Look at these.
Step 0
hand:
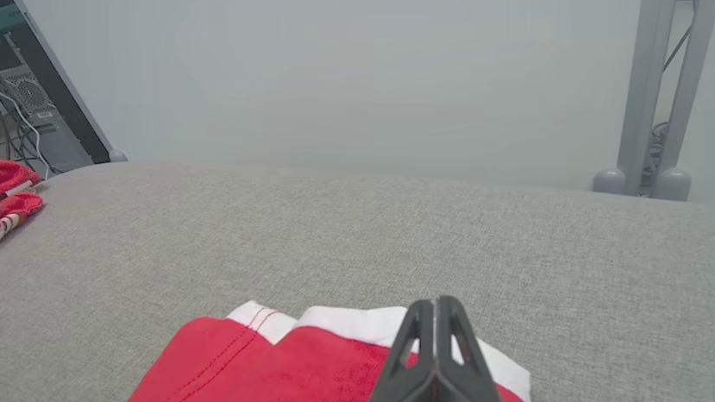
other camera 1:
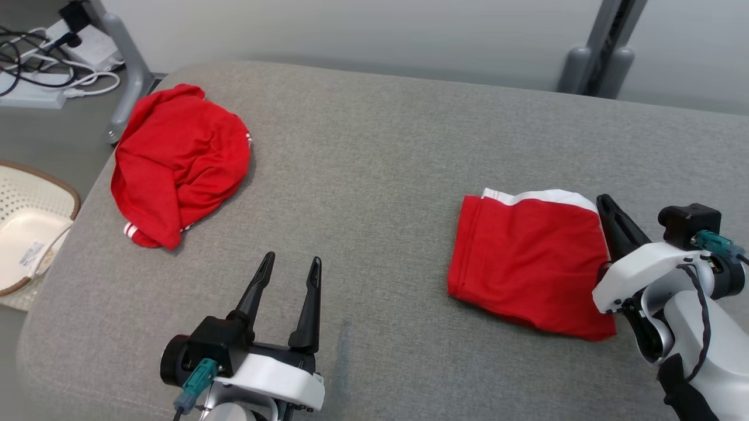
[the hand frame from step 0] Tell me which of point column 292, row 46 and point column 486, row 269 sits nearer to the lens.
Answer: Point column 486, row 269
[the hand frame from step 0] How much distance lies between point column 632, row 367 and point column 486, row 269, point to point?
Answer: 3.5 inches
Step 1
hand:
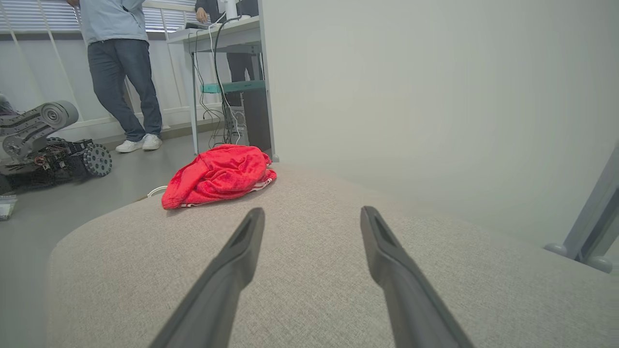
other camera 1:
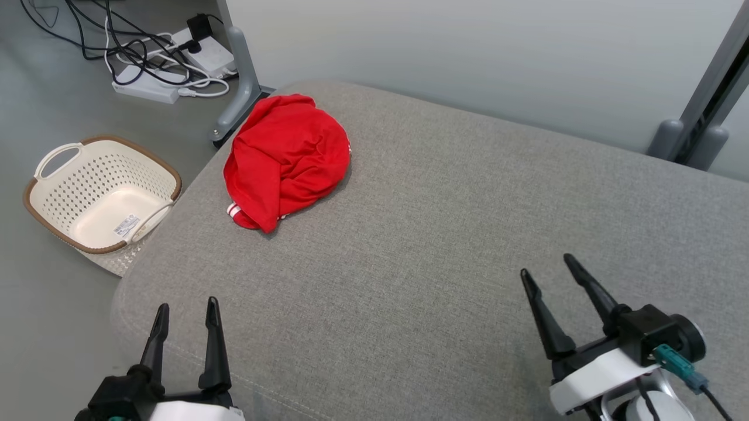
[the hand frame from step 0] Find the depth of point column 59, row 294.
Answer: 11.7 inches
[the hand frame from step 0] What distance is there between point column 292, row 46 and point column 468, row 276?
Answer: 20.6 inches
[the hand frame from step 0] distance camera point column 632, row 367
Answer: 5.8 inches
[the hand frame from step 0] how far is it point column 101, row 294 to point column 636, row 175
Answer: 22.7 inches
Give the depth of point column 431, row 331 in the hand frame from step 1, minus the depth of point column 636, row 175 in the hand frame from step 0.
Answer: -18.1 inches
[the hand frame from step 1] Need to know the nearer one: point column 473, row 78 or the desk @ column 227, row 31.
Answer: Point column 473, row 78
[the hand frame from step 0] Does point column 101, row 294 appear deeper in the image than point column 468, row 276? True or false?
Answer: True
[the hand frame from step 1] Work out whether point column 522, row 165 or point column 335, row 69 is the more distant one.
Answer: Point column 335, row 69
